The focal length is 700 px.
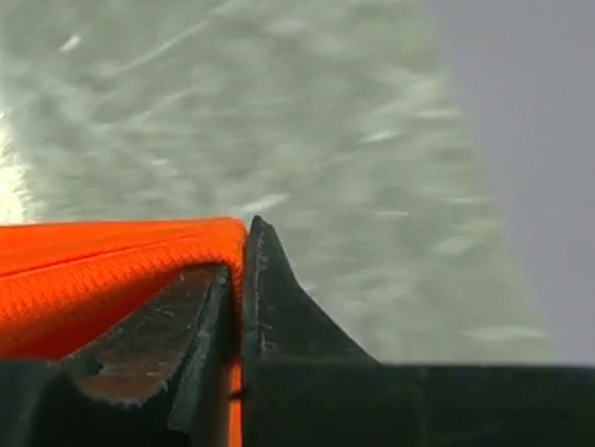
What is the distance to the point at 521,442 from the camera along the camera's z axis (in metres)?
0.03

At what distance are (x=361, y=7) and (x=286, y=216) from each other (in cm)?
17.9

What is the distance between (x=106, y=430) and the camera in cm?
4.5

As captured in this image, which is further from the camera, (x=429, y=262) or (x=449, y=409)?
(x=429, y=262)

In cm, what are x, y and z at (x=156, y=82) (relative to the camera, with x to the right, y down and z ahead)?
(-9.5, -9.5, 45.7)

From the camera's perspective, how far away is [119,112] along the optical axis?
44.4cm

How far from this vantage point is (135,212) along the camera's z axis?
0.44m

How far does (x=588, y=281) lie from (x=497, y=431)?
20.33 inches

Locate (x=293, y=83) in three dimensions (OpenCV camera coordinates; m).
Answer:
(-0.003, -0.102, 0.499)

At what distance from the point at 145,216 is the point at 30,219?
2.76 inches

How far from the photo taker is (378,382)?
0.113ft

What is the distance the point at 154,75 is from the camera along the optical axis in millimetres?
457

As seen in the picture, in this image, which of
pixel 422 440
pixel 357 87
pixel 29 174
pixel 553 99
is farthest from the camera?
pixel 357 87

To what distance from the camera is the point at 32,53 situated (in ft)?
1.40

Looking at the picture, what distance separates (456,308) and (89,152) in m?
0.29

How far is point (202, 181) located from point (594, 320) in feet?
0.98

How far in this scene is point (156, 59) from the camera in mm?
459

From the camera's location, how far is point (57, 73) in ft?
1.41

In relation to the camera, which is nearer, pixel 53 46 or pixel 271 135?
pixel 53 46

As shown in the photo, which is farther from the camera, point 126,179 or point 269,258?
point 126,179

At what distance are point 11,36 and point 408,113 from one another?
292 millimetres

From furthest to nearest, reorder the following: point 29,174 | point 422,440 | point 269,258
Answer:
1. point 29,174
2. point 269,258
3. point 422,440

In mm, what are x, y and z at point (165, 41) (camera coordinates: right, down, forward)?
(-91, -125, 463)
